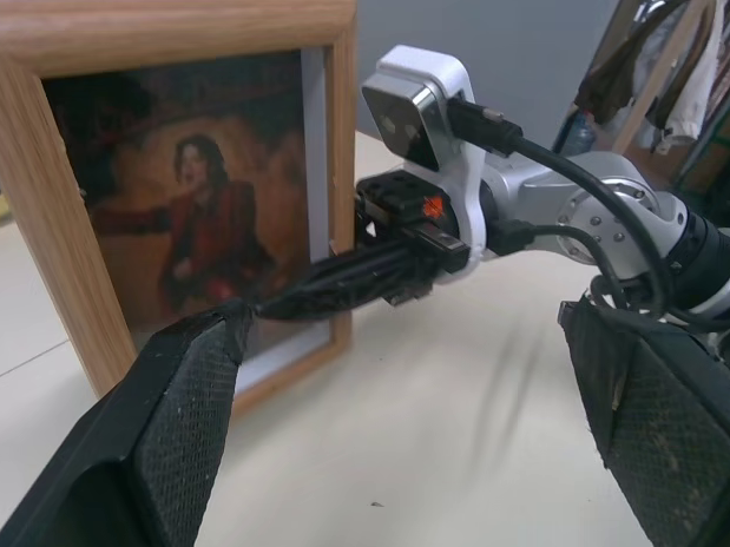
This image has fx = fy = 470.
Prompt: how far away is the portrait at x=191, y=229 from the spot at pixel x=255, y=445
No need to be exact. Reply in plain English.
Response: The distance is about 0.16 m.

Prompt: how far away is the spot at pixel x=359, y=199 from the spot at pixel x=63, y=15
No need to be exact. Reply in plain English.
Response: The distance is about 0.14 m.

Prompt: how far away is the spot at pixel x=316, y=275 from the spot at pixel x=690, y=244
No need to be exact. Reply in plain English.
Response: The distance is about 0.21 m.

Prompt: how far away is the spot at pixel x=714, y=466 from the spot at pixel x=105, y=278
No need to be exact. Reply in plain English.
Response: The distance is about 0.15 m.

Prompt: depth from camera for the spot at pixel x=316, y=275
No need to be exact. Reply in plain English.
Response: Its depth is about 0.19 m.

